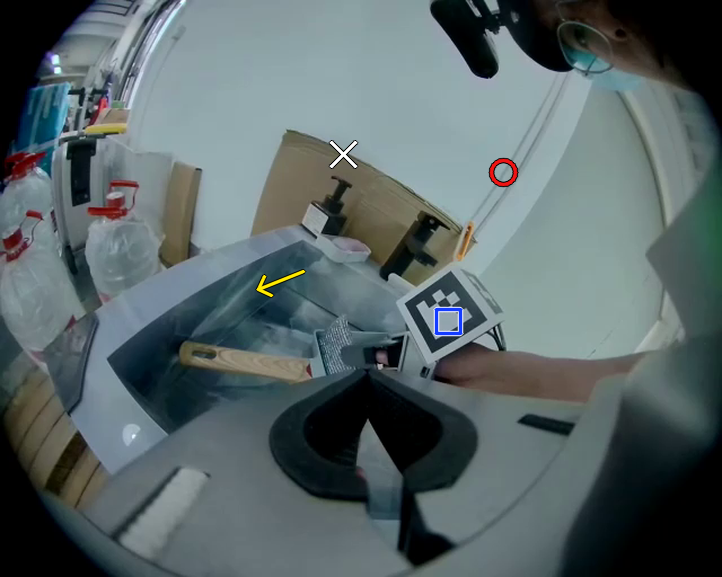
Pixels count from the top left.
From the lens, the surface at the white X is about 15 in away.
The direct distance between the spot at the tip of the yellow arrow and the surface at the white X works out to 15 in.
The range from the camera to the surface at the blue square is 5 in.
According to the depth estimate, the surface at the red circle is 13 in from the camera.
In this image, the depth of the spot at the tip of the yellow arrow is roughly 10 in.
